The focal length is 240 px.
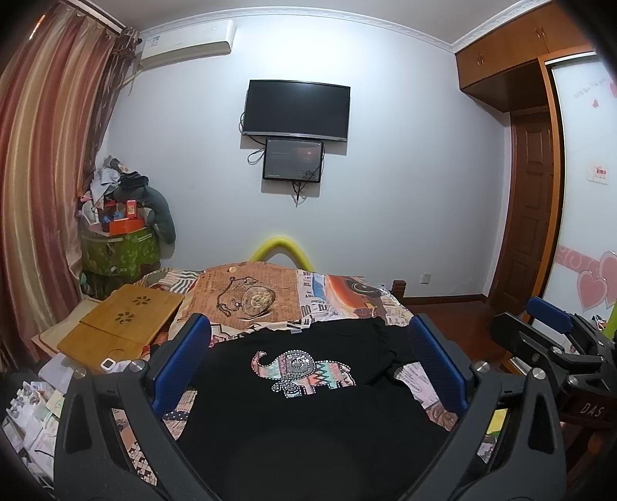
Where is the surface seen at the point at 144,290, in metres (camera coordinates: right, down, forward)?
(-0.714, 0.180, 0.830)

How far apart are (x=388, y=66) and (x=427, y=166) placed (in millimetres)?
900

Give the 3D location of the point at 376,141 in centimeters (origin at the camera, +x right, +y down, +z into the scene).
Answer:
(50.1, -79.9, 158.9)

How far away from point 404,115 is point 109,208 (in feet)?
7.763

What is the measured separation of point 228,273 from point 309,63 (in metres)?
1.602

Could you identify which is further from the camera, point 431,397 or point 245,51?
point 245,51

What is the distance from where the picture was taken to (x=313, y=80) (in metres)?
1.434

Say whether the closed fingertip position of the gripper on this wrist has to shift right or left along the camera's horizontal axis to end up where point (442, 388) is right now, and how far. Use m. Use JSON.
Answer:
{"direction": "right", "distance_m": 0.054}

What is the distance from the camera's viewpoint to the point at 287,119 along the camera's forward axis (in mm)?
1442

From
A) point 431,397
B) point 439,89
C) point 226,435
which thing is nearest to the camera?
point 226,435

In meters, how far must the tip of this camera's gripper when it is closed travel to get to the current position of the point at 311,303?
0.709

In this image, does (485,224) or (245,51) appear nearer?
(245,51)

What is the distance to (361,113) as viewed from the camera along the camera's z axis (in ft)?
5.003

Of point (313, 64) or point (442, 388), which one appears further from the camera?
point (313, 64)

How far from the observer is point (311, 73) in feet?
4.642

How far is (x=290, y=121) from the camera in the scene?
144.9cm

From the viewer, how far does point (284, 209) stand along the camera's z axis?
1684mm

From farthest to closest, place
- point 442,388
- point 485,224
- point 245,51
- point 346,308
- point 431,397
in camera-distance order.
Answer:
point 485,224, point 245,51, point 346,308, point 431,397, point 442,388

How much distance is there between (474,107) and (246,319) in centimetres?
247.3

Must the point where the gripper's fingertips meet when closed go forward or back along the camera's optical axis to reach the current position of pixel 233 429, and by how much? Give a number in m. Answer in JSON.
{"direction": "forward", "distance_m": 0.153}

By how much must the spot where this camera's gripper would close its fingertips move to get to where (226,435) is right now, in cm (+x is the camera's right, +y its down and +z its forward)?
(-12.9, 25.7, 13.7)

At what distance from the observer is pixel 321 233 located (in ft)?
5.740

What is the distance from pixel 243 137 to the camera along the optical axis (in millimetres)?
1523

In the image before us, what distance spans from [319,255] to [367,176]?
69.2 cm

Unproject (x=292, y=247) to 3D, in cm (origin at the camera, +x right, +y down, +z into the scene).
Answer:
(-12.8, -1.3, 173.7)

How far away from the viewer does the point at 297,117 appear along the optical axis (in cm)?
144.5

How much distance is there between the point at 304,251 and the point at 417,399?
57.02 inches
